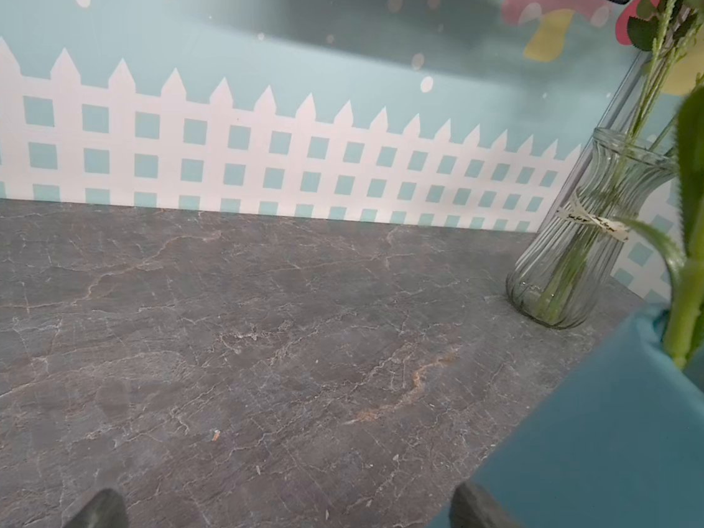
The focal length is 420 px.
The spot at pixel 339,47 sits 57 cm from the camera.
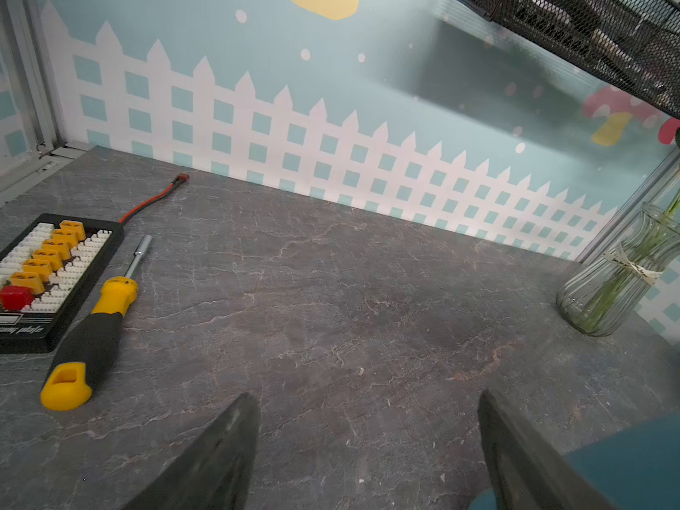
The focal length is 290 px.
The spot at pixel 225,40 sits 43 cm from the camera.
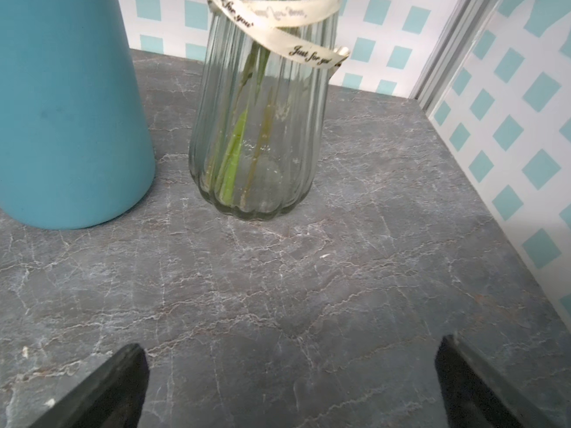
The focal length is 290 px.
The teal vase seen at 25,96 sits 14 cm from the camera.
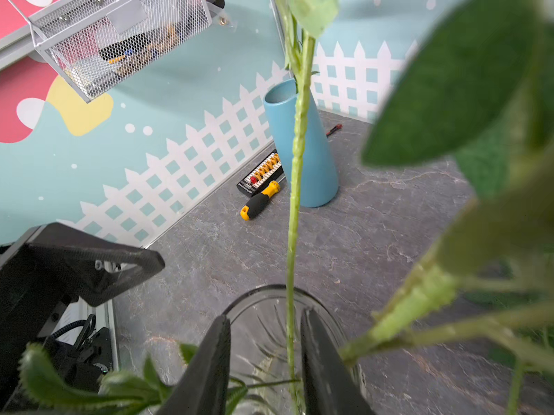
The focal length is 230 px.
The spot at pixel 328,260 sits 40 cm from the camera.
